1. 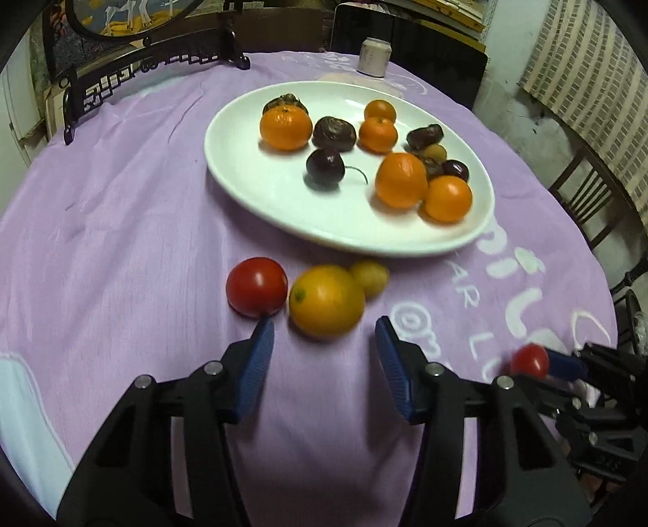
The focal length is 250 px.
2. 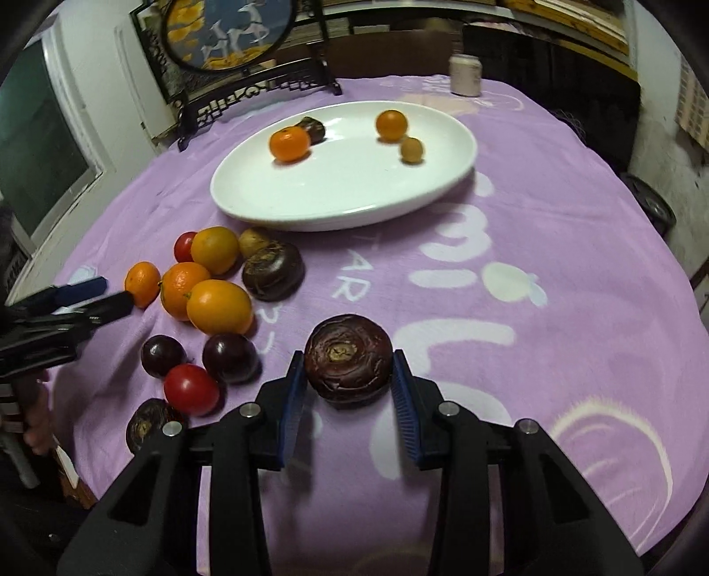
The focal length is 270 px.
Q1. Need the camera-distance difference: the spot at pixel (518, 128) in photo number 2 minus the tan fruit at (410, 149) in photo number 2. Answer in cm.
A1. Approximately 5.6 centimetres.

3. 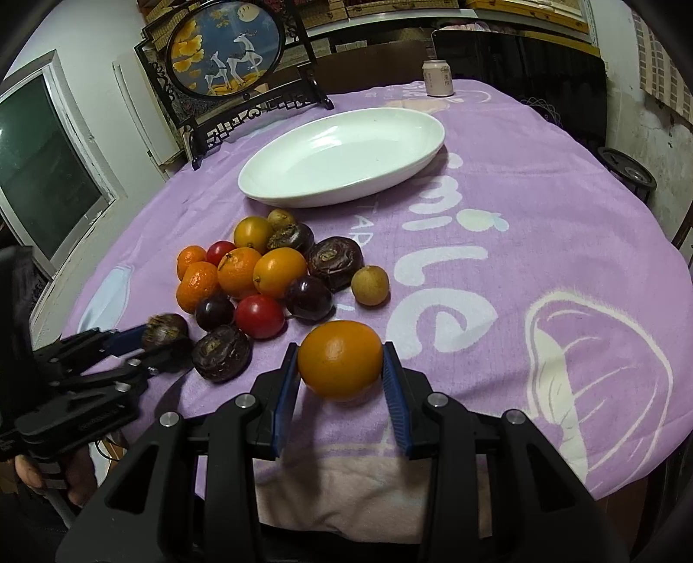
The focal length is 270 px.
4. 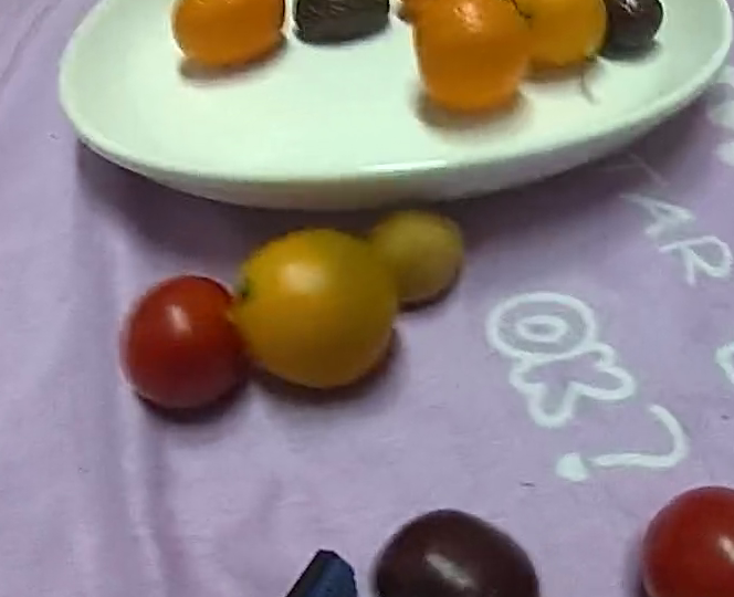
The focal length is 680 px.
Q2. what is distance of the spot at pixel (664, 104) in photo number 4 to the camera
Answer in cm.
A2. Approximately 16.9 centimetres.

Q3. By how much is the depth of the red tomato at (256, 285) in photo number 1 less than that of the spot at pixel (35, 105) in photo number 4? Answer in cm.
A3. 16.7 centimetres.

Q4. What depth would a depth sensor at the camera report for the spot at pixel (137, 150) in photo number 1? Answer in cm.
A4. Approximately 18.5 centimetres.

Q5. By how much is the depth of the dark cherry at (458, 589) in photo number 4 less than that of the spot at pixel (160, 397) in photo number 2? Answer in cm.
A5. 2.8 centimetres.

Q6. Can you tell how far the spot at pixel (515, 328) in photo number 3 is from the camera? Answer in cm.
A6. Approximately 12.6 centimetres.

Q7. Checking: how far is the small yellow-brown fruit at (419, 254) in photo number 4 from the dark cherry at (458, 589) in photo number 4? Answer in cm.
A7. Approximately 8.3 centimetres.

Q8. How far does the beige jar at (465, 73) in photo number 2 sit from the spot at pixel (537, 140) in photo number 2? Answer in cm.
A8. Approximately 24.4 centimetres.

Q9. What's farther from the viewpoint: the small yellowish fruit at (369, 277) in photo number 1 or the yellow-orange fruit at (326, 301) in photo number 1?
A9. The small yellowish fruit.

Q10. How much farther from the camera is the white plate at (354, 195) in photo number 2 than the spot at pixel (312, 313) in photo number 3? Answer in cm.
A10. 5.5 centimetres.

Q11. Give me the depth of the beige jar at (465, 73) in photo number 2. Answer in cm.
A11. Approximately 36.3 centimetres.

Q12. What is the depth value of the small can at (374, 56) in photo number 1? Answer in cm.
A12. Approximately 38.7 centimetres.

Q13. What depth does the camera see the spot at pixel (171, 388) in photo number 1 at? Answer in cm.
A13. Approximately 6.5 centimetres.

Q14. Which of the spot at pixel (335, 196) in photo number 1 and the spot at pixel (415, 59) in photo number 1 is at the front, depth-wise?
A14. The spot at pixel (335, 196) in photo number 1.

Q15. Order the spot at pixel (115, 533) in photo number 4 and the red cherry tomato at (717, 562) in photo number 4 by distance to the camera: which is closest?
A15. The red cherry tomato at (717, 562) in photo number 4.

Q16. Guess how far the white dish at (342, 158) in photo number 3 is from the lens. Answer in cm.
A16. Approximately 31.2 centimetres.

